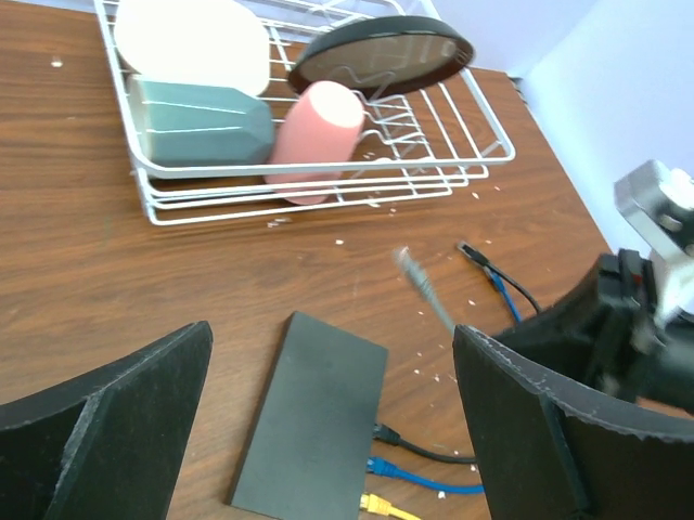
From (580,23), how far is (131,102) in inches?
31.69

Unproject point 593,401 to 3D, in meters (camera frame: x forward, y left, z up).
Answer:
(0.080, -0.046, -0.026)

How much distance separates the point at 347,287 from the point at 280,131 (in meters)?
0.168

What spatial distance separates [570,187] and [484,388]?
749 millimetres

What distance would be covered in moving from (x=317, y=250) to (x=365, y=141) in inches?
7.19

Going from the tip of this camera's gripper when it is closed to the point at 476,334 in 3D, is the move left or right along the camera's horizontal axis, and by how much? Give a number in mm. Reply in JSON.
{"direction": "right", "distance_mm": 45}

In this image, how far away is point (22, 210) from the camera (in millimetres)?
333

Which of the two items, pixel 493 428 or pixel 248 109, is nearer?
pixel 493 428

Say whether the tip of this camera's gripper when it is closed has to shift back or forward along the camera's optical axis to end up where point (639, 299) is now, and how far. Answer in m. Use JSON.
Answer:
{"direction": "forward", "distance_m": 0.072}

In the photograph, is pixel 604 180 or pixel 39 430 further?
pixel 604 180

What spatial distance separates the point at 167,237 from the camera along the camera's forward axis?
0.379m

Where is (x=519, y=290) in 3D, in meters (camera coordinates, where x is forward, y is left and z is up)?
(0.558, -0.220, -0.036)

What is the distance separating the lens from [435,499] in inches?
15.23

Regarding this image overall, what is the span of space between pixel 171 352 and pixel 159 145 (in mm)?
257

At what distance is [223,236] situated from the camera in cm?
40.4

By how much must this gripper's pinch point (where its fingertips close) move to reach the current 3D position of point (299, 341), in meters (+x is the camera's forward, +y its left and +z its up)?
(0.218, 0.039, -0.043)

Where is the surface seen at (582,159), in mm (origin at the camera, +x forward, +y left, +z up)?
(804, -439, 199)

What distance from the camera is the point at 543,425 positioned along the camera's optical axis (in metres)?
0.079

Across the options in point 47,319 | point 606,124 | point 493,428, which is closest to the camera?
point 493,428

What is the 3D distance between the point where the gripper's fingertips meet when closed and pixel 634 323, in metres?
0.169

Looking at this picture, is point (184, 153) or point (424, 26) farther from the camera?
point (424, 26)

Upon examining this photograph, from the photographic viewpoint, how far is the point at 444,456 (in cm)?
40.4

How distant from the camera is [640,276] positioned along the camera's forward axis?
0.772 ft

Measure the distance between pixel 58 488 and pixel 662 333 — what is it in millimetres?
247

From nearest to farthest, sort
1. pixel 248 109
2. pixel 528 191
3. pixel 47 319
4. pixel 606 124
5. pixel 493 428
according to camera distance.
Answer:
pixel 493 428 < pixel 47 319 < pixel 248 109 < pixel 528 191 < pixel 606 124

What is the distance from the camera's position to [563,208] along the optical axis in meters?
0.710

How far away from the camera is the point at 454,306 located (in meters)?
0.500
